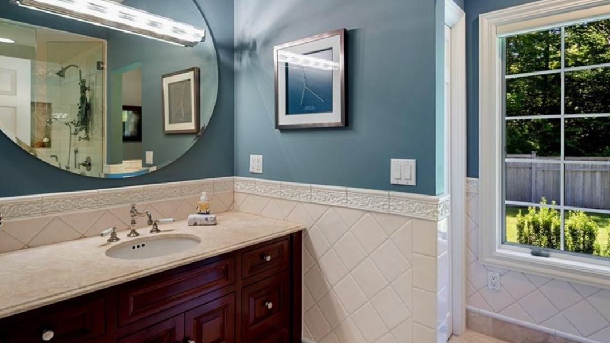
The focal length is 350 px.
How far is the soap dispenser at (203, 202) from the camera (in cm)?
201.4
